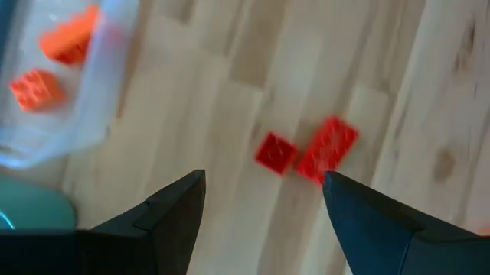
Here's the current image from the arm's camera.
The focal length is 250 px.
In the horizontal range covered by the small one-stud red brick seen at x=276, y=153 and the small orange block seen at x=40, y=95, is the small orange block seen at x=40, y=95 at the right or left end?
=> left
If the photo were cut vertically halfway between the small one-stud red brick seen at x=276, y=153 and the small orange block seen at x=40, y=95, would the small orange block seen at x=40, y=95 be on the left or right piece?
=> left
